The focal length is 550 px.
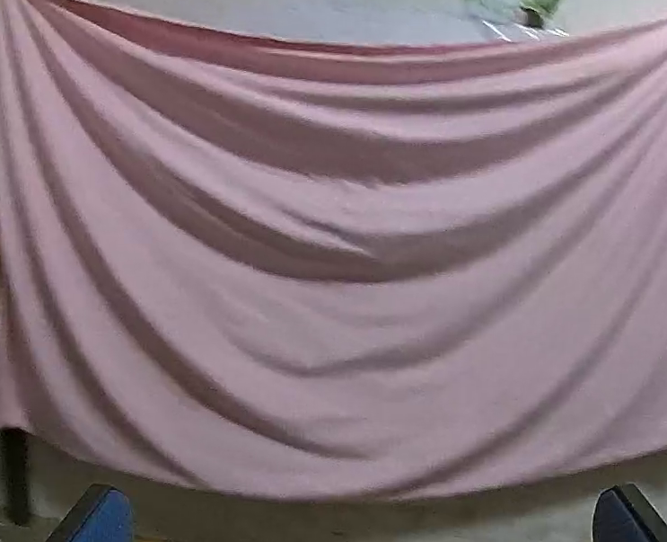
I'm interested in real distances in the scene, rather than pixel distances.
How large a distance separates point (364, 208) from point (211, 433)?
0.545 metres

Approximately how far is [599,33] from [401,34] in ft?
1.503

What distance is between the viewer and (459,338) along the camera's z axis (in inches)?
43.19

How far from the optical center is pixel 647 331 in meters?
1.066

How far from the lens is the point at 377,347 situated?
109.6cm

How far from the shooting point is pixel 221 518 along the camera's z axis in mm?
1179

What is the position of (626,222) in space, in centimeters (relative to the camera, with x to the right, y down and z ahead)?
(63.5, -12.0, 108.5)

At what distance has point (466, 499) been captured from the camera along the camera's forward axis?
117.0cm

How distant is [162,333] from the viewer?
3.447 feet

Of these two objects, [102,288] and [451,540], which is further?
[451,540]

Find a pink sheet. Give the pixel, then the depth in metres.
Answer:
[372,266], 1.099 metres

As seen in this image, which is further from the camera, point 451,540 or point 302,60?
point 451,540

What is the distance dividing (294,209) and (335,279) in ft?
0.530

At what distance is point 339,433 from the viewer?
3.507ft

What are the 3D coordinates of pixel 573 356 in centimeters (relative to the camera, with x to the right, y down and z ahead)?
(50.1, 17.1, 106.8)

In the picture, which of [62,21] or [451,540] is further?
[451,540]

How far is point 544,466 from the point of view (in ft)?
3.530

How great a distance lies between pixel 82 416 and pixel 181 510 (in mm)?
338
